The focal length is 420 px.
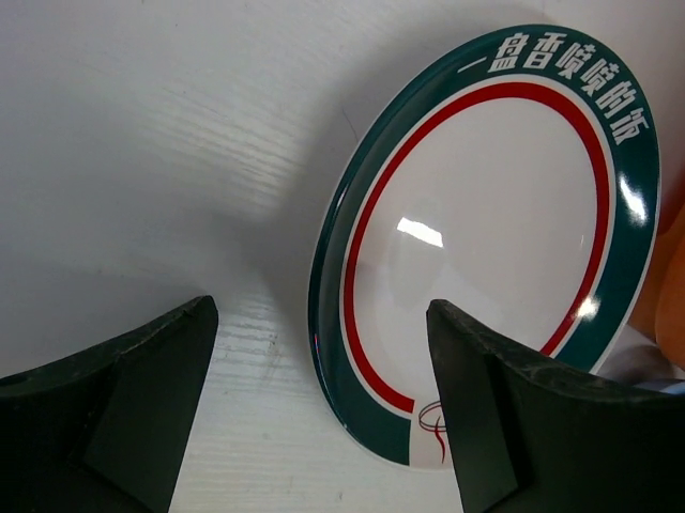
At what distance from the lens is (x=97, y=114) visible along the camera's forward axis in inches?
4.74

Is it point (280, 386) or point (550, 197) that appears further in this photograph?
point (550, 197)

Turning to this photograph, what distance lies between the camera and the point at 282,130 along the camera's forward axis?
14.5cm

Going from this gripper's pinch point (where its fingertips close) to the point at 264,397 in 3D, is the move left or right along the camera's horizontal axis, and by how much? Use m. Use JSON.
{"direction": "left", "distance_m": 0.023}

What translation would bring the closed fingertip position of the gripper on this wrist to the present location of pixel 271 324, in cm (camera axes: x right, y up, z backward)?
(-1.9, -0.8, -1.5)

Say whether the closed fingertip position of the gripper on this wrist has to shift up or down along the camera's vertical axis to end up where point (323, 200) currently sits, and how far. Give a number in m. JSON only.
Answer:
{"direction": "up", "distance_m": 0.039}

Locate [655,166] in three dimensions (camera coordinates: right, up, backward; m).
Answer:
(0.159, 0.047, -0.206)

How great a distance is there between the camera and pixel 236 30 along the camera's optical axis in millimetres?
130

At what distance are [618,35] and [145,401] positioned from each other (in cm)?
25.0

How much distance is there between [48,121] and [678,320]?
30.1 centimetres

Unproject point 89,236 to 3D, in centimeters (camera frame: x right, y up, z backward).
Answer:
(-7.5, 0.7, -12.8)

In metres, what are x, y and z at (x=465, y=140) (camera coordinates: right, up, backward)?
(0.055, 0.051, -0.177)

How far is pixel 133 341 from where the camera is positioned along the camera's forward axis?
10.1 cm

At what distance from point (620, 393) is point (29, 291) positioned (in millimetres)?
150

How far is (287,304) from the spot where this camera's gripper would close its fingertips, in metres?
0.020

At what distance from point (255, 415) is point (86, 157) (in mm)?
114

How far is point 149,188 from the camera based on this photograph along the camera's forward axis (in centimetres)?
13.2

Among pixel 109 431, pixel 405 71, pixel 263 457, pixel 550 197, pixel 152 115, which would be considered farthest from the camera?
pixel 550 197

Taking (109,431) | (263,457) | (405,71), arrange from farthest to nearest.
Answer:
(263,457) > (405,71) > (109,431)

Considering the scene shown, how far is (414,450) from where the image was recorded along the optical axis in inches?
7.59

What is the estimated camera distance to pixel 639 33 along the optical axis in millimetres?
205

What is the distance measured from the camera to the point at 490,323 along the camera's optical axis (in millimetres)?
218

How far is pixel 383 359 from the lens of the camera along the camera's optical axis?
18.8cm

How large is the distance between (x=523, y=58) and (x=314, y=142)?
0.087m

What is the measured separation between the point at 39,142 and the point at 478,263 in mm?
179

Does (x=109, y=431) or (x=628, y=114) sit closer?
(x=109, y=431)

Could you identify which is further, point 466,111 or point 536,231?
point 536,231
